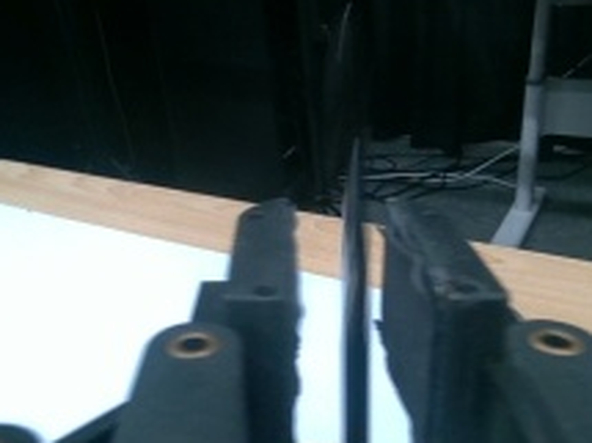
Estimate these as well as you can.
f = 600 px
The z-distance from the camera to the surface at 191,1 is 1.39 m.
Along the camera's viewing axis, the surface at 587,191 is 1.73 m out.
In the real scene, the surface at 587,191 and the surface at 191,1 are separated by 1.22 m, point to point.
